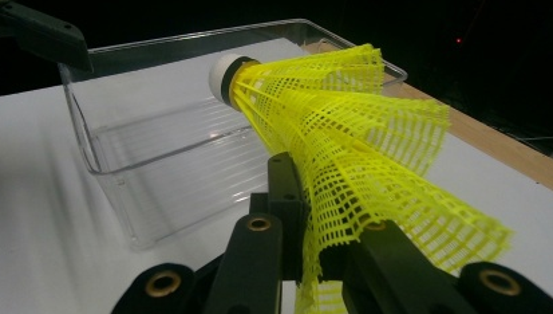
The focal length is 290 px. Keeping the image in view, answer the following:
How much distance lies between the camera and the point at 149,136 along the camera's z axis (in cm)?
28.4

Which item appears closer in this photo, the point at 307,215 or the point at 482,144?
the point at 307,215

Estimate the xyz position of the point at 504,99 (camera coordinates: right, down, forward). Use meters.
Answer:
(1.023, -0.255, 1.307)

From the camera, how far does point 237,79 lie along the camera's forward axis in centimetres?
12.6

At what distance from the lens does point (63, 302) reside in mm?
171

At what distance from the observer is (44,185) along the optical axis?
23.1cm

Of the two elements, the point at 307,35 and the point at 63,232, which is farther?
the point at 307,35

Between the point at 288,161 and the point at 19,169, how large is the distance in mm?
267

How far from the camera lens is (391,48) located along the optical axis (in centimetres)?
131.8

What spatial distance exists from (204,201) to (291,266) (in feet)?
0.56

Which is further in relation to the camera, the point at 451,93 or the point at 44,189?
the point at 451,93

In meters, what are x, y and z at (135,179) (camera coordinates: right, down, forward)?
(-0.079, 0.012, 0.162)

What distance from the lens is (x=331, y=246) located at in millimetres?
67

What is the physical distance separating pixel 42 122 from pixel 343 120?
0.32m

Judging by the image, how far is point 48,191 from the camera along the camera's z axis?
0.23 m

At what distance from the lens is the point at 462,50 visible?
4.912 ft

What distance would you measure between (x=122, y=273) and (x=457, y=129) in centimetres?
38.9

